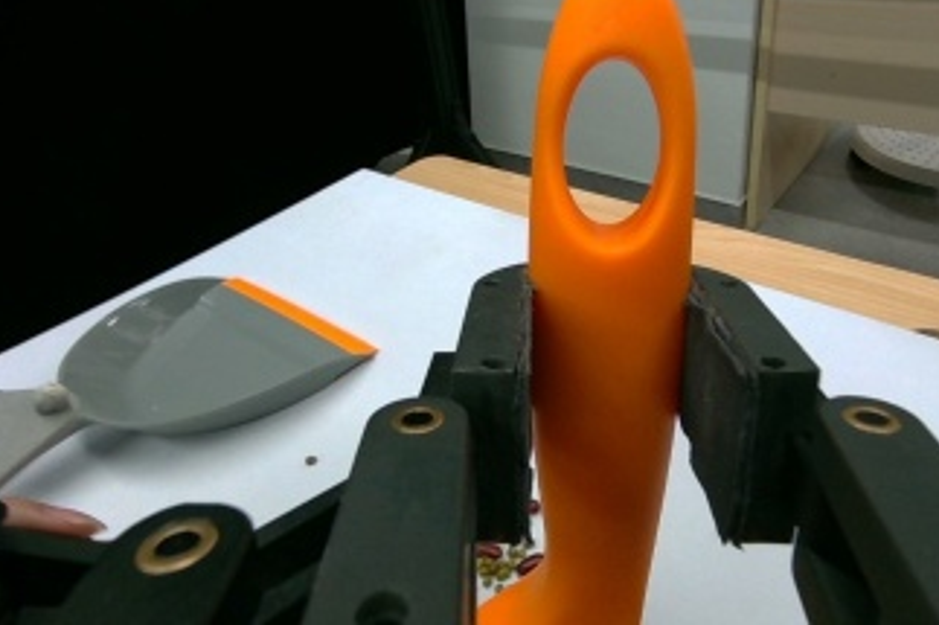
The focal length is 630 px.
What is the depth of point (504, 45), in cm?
167.9
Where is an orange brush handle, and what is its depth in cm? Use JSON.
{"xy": [606, 268], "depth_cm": 8.7}
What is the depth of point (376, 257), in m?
0.53
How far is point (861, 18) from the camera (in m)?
1.24
